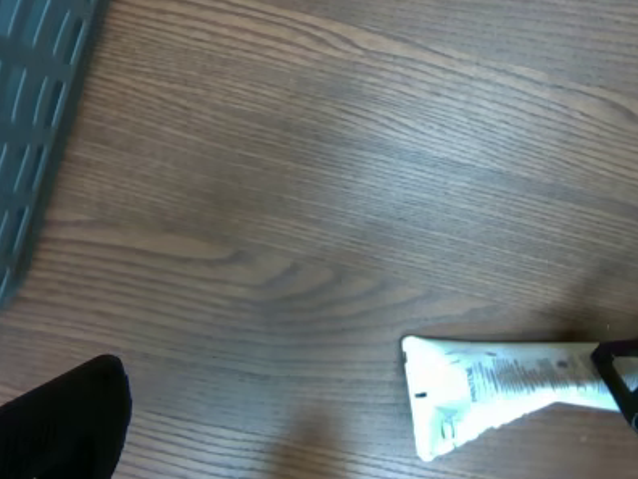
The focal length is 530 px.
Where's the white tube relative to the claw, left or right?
right

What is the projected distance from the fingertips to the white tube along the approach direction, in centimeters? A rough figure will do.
18 cm

